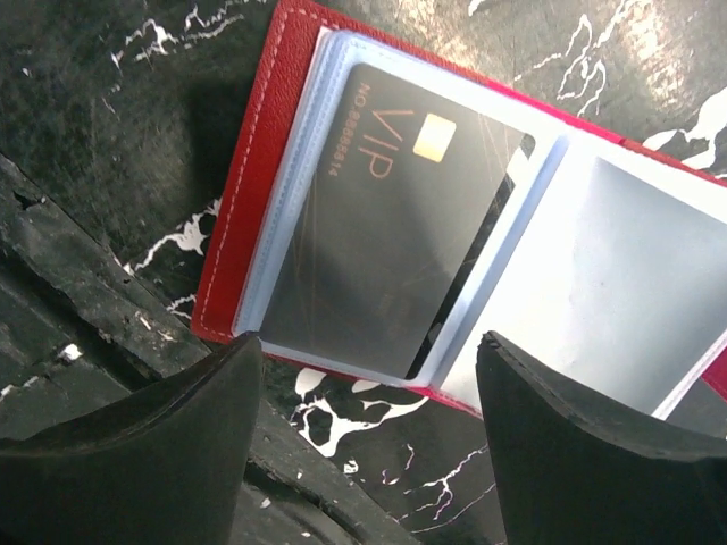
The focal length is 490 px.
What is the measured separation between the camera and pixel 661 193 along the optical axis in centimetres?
12.9

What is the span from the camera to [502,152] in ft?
0.439

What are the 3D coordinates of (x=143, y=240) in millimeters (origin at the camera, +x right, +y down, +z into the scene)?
(-66, -10, 149)

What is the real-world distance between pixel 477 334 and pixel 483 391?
2.2 cm

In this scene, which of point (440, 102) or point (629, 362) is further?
point (629, 362)

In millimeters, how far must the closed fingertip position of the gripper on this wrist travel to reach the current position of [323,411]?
48

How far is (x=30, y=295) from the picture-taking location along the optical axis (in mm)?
159

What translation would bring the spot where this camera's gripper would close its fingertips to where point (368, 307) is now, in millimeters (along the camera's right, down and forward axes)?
(0, -10, 1)

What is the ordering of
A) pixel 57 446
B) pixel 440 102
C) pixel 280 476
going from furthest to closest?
pixel 280 476, pixel 440 102, pixel 57 446

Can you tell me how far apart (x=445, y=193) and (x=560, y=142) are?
34 millimetres

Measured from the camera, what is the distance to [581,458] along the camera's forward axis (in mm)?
73

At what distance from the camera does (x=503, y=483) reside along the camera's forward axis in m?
0.118

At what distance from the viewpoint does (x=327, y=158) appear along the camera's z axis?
5.14 inches

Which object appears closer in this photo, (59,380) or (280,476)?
(59,380)

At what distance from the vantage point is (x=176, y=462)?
0.278 feet

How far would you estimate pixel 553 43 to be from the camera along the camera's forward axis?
0.134 m

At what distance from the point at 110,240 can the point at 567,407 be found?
0.132 m

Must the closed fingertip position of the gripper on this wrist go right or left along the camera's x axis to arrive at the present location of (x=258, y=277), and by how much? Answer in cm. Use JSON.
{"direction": "left", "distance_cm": 3.2}

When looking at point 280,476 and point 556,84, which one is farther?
point 280,476

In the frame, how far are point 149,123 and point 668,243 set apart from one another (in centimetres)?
14.5

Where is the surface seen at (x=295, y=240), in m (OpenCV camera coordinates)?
(-0.019, -0.009, 0.140)

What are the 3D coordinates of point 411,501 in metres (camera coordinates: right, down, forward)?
(0.021, 0.097, 0.206)

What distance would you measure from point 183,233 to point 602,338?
0.437ft

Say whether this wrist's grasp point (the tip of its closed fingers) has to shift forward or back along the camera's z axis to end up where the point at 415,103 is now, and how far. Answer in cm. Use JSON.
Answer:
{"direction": "back", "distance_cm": 2.2}

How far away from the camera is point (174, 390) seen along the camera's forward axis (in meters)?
0.097

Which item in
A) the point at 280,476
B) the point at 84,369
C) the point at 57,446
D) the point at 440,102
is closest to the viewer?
the point at 57,446

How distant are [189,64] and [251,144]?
2.5 centimetres
